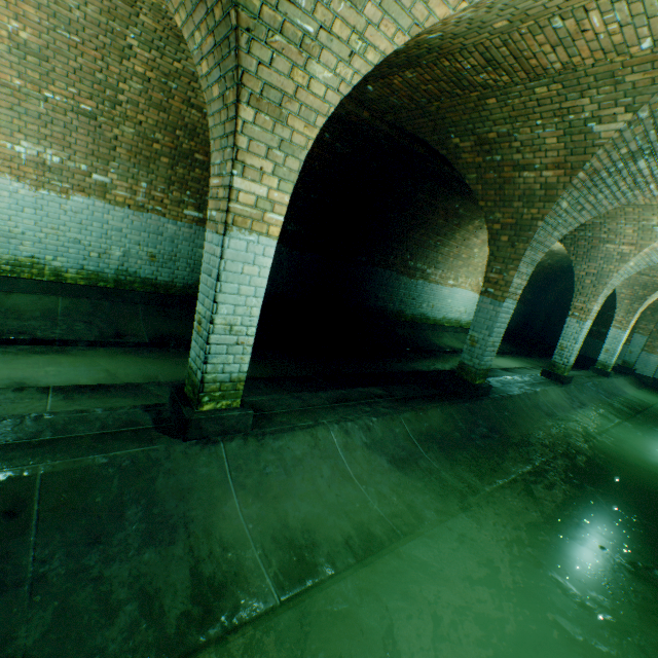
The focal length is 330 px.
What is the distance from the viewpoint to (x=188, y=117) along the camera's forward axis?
594 centimetres

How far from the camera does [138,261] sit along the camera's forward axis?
6.68 m

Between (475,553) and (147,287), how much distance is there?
23.4ft

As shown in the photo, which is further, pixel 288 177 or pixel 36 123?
pixel 36 123

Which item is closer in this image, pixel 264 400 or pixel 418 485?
pixel 418 485

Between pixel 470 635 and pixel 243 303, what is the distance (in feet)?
9.96

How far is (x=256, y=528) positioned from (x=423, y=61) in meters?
5.29

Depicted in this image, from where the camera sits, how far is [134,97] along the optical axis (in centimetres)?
544

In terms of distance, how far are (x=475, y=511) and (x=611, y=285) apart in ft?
27.2

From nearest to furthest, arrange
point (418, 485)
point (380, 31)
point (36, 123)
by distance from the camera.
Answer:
point (380, 31), point (418, 485), point (36, 123)

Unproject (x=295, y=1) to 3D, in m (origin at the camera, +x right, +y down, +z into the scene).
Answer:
(-0.21, -2.08, 2.09)

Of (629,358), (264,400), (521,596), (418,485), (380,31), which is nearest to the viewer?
(380,31)

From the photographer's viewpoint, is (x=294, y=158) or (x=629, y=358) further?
(x=629, y=358)

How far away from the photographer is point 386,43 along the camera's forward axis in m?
2.46

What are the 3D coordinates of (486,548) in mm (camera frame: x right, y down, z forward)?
(1529, 2127, 3188)

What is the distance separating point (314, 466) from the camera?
10.9ft

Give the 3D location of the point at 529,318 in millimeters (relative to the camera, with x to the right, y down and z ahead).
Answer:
(11493, -617, 18812)

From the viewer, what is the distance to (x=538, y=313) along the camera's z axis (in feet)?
60.7

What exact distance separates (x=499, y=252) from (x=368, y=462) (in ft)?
14.3

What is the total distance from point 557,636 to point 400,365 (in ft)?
21.3

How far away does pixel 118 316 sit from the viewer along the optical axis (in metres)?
6.31

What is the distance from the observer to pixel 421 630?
229cm

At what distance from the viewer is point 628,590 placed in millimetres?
3102
